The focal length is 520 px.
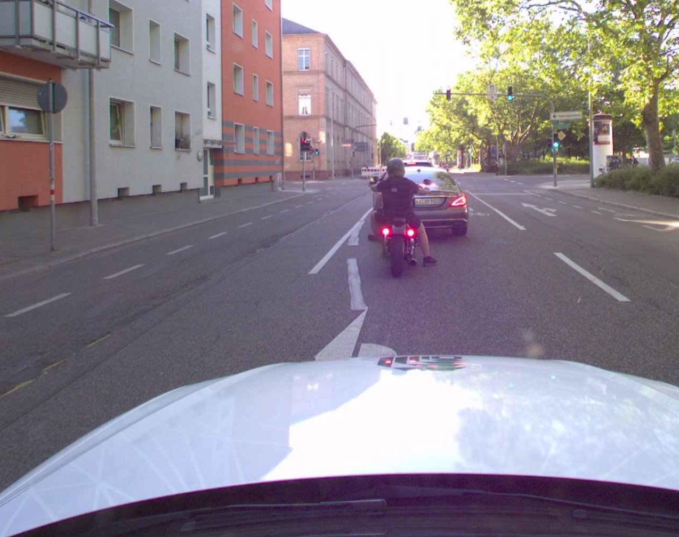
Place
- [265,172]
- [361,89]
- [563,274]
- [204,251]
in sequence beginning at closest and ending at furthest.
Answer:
[563,274], [204,251], [265,172], [361,89]

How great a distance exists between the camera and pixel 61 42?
1101 centimetres

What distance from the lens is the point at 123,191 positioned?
15962mm

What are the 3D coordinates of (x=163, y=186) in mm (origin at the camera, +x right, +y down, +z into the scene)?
(-5690, -2756, 17846)

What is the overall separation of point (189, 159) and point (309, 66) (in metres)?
31.2

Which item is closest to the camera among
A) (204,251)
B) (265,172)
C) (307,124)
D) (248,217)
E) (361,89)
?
(204,251)

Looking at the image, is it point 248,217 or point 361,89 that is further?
point 361,89

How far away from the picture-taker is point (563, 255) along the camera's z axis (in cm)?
803

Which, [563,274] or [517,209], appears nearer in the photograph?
[563,274]

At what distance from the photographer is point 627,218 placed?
499 inches

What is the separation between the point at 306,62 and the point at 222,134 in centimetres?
2786

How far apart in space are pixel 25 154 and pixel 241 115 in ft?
44.5

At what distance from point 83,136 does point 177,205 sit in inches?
225

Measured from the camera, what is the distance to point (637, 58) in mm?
17369

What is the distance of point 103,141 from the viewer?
14.6m

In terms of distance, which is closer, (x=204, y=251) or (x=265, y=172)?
(x=204, y=251)

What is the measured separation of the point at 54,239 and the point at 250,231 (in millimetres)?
3982

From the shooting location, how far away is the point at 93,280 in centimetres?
820

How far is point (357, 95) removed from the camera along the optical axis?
225 ft

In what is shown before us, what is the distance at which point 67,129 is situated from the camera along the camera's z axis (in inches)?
517

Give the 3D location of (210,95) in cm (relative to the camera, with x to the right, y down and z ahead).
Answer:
(-537, -720, 2171)

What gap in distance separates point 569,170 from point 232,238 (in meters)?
44.4

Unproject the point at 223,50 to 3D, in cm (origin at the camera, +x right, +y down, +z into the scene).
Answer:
(-502, -929, 2191)
